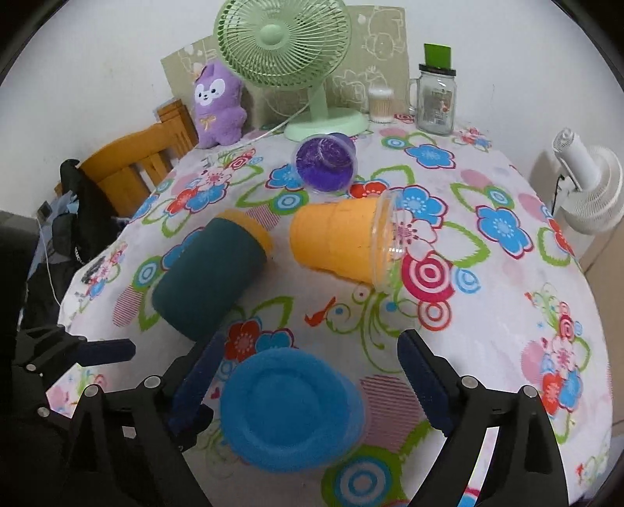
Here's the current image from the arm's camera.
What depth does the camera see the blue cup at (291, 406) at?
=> The blue cup at (291, 406) sits about 3.1 inches away.
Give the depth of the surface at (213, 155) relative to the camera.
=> It's about 17.9 inches away.
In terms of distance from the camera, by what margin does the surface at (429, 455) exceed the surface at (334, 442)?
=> Roughly 1.5 inches.
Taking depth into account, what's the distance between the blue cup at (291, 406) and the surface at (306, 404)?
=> ~0.2 inches
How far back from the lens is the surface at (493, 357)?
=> It's about 5.4 inches away.
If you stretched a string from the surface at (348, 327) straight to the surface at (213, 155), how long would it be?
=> Roughly 18.4 inches in a straight line.
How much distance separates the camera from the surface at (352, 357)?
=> Around 6.5 inches.
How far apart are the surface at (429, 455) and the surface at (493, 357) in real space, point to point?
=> approx 3.5 inches
